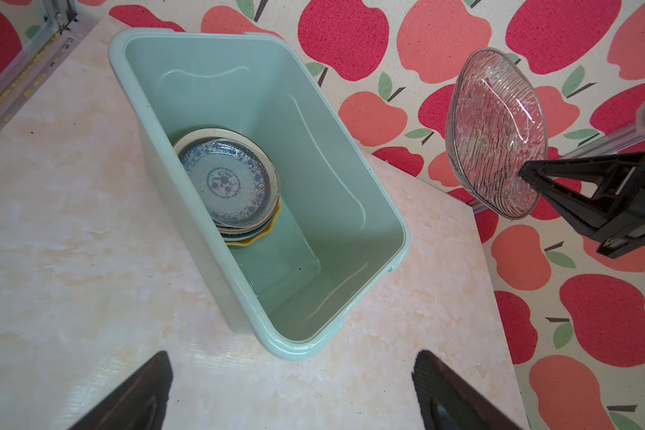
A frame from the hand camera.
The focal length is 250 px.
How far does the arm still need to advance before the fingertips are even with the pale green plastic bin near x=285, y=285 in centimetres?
28.4cm.

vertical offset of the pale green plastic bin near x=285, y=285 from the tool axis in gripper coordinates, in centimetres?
Down: 20.7cm.

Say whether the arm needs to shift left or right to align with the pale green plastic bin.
Left.

